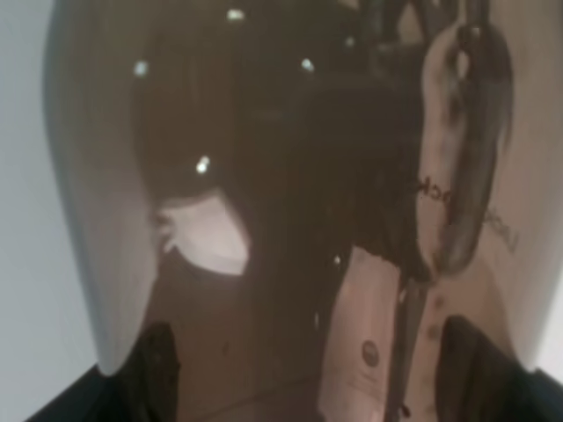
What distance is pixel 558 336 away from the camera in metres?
0.249
